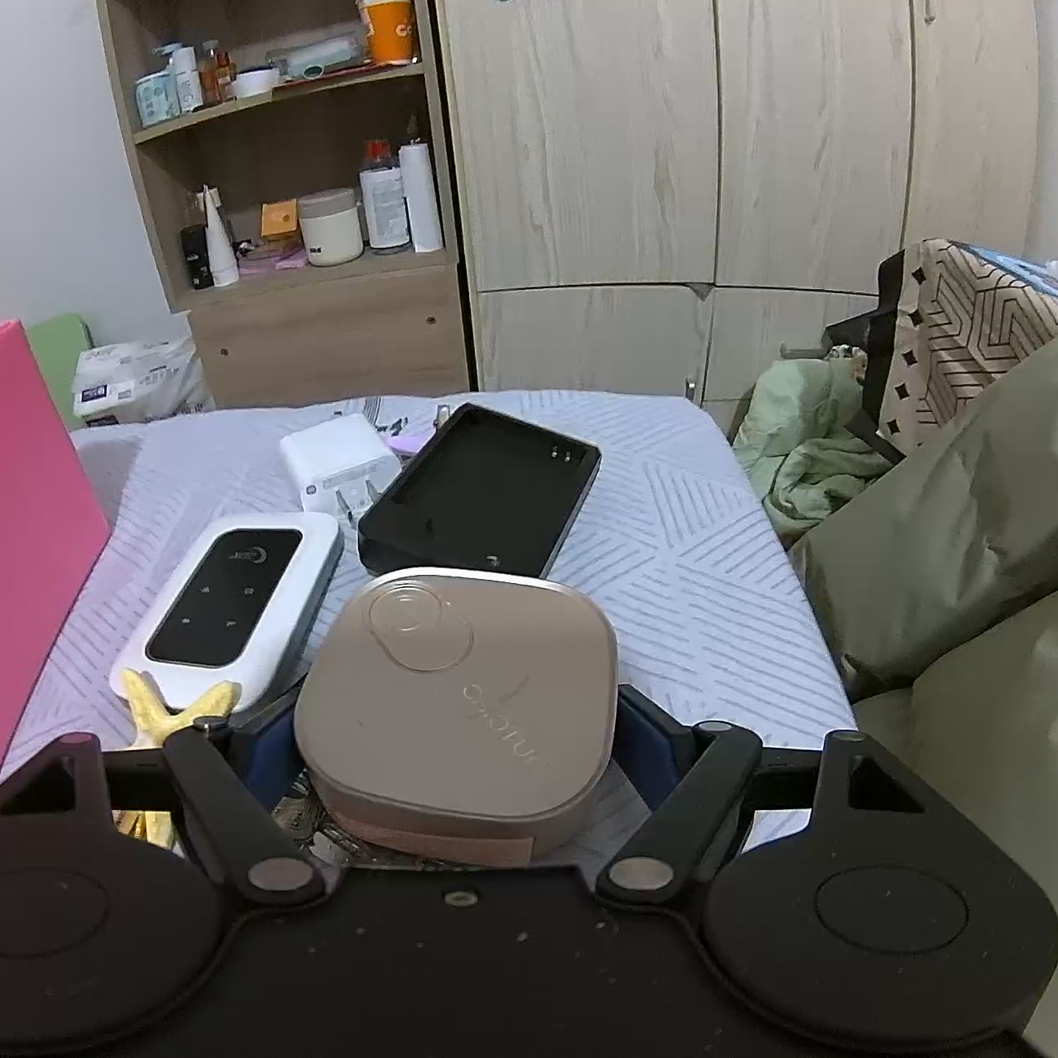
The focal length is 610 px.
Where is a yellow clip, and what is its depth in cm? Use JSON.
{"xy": [151, 722], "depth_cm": 15.4}
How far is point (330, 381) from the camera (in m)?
1.011
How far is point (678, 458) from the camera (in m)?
0.266
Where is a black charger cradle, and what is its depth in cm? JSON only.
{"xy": [486, 493], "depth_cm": 22.2}
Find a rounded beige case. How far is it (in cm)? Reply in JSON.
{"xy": [450, 698], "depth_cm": 11.9}
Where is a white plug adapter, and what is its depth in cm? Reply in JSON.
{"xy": [336, 469], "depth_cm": 23.9}
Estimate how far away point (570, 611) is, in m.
0.134
